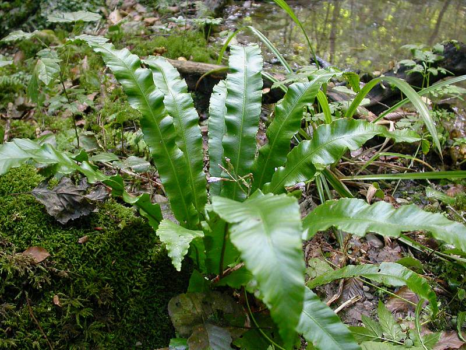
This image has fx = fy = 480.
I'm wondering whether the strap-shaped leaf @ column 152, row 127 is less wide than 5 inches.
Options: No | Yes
Yes
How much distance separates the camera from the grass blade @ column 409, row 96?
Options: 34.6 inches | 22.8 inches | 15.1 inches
34.6 inches
